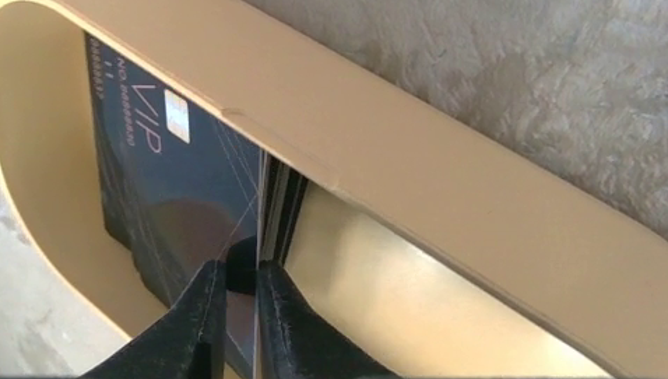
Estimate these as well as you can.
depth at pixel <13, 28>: 14cm.
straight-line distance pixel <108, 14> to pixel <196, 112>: 3cm.
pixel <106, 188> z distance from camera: 18cm.
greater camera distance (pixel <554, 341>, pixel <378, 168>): Pixel <554, 341>.
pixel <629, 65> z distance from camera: 11cm.
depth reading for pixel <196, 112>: 14cm.
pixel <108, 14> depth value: 13cm.
